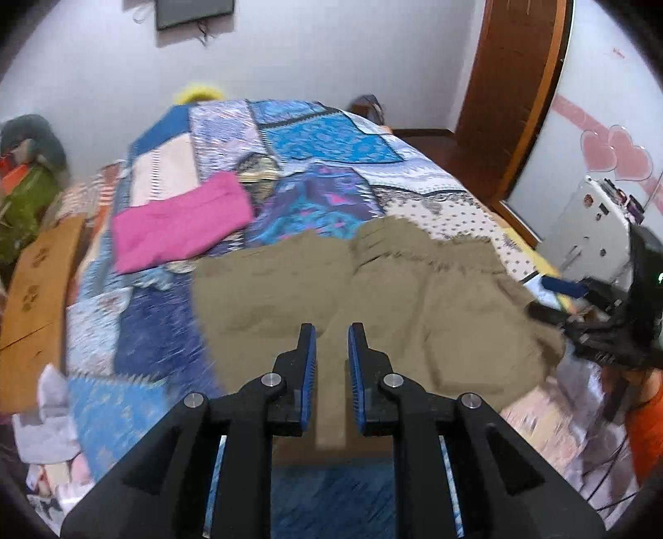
(1) checking depth order, the spot at (x=305, y=411) or the spot at (x=493, y=164) nearer the camera?
Solution: spot at (x=305, y=411)
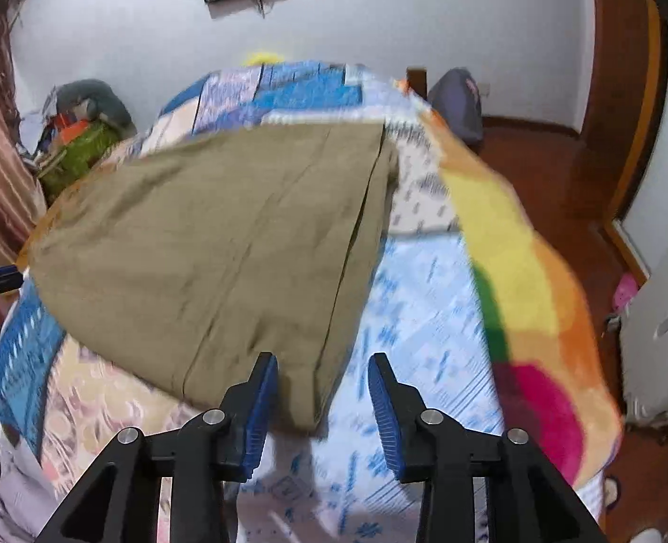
(2) checking depth order, the spot at (x=457, y=312) or the spot at (x=155, y=447) nearer the camera?
Solution: spot at (x=155, y=447)
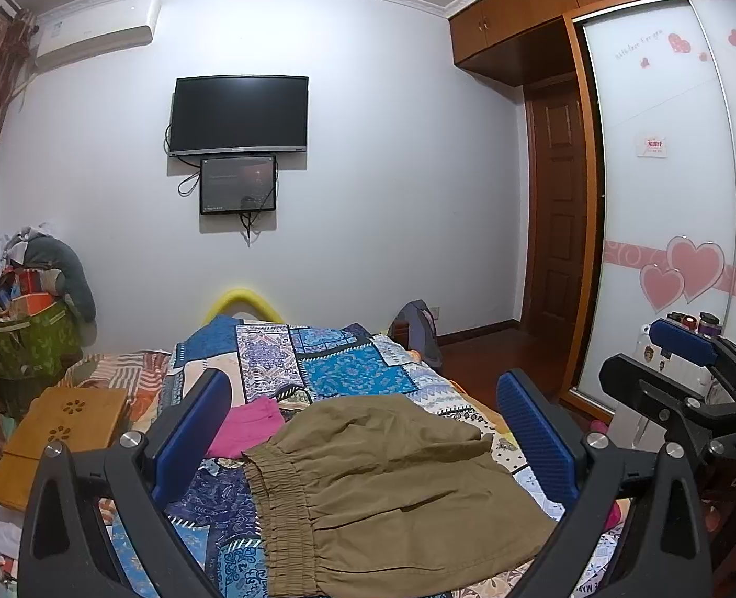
(3) checking depth order, the spot at (x=223, y=205) or the spot at (x=517, y=142) nearer the camera?
Solution: spot at (x=223, y=205)
